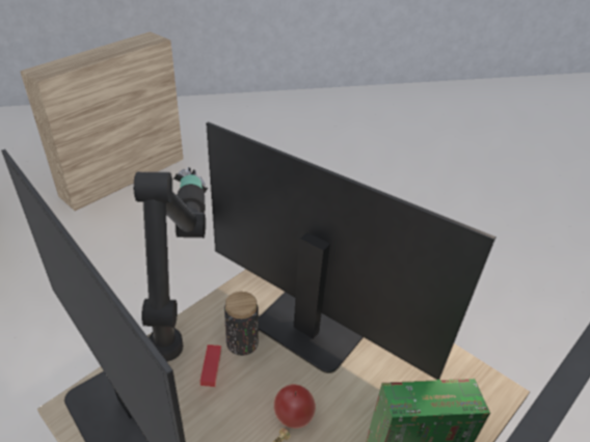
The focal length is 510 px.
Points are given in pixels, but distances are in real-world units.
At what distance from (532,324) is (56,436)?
1.767 meters

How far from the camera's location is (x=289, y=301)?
1.235 metres

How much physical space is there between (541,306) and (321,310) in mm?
1375

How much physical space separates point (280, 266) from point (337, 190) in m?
0.282

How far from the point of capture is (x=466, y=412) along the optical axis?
2.671 ft

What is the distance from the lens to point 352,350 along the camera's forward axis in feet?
3.731

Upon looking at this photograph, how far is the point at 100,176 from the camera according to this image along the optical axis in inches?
97.65

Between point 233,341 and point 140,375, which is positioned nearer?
point 140,375

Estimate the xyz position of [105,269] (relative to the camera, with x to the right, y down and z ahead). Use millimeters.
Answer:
(-836, 214, 2154)

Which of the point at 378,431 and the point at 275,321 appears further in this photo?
the point at 275,321

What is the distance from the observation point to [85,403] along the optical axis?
0.985 metres

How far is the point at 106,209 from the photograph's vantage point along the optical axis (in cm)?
248.6

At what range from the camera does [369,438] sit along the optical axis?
938 millimetres

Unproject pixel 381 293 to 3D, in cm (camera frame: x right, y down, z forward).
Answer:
(16.2, 13.7, 98.5)

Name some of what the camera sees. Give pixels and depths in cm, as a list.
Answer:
- monitor (342,256): 99.9 cm
- box (424,427): 82.7 cm
- jar (241,323): 103.8 cm
- block (211,365): 106.7 cm

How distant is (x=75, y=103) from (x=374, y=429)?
76.35 inches

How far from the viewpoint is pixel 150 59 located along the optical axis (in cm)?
240.0
